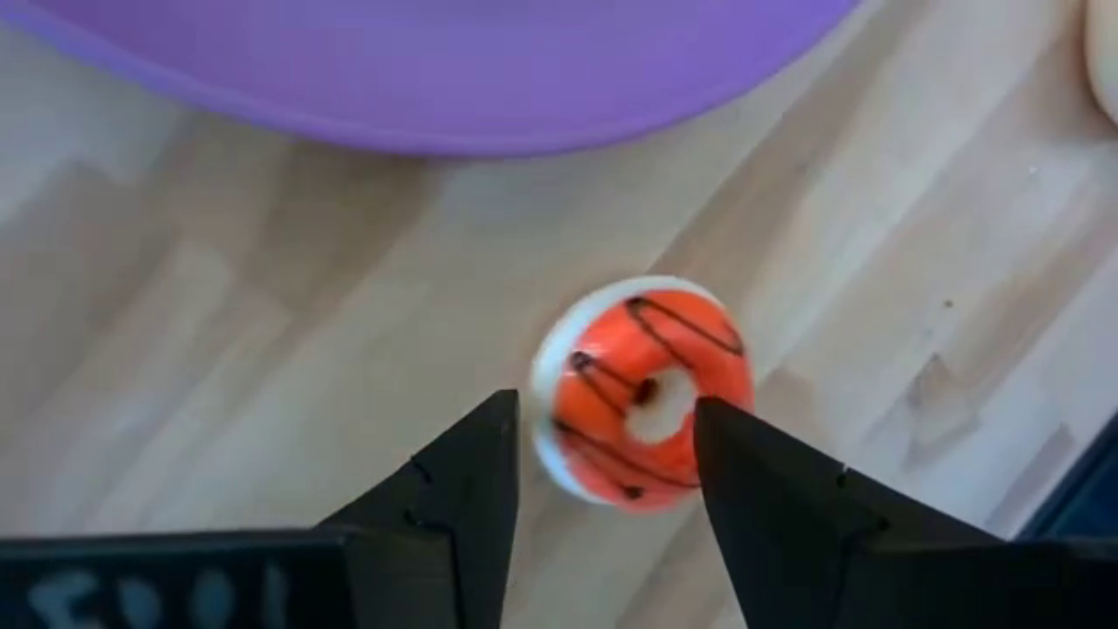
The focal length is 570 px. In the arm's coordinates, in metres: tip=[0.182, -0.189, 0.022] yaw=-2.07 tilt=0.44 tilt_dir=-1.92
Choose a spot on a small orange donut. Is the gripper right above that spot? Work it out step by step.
Small orange donut: pixel (638, 388)
Going straight down, the gripper lands at: (597, 403)
Gap right in the image ≈ 0.010 m
Gap up in the image ≈ 0.001 m
Image right, in the arm's axes = (cos(yaw), sin(yaw)) = (cos(-2.07), sin(-2.07)) = (-0.479, -0.878)
Image up, in the arm's axes = (-sin(yaw), cos(yaw)) = (0.878, -0.479)
Move = gap right * image right + gap up * image up = 0.010 * (-0.479, -0.878) + 0.001 * (0.878, -0.479) = (-0.004, -0.009) m
New position = tip + move = (0.182, -0.189) + (-0.004, -0.009) = (0.178, -0.198) m
Length of the move = sqrt((-0.004)^2 + (-0.009)^2) = 0.010 m
Lined up (within 0.02 m)? 0.010 < 0.02, so yes
